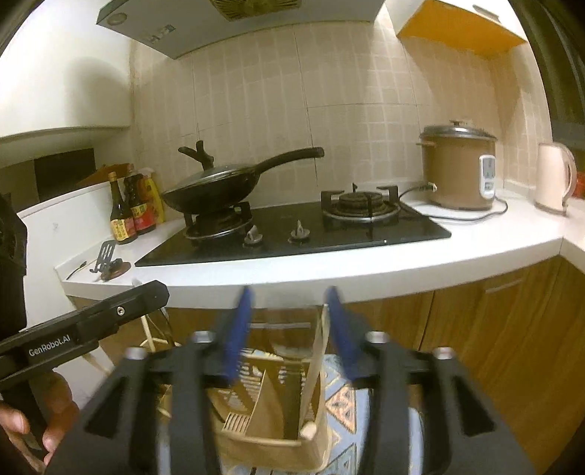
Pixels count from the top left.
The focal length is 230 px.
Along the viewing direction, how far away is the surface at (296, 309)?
I'd say 0.364 meters.
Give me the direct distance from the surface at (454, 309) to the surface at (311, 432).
That's roughly 0.408 meters.
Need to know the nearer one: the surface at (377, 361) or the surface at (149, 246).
The surface at (377, 361) sits closer.
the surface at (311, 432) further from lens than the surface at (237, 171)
no
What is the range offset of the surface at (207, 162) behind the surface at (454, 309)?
by 0.230 meters
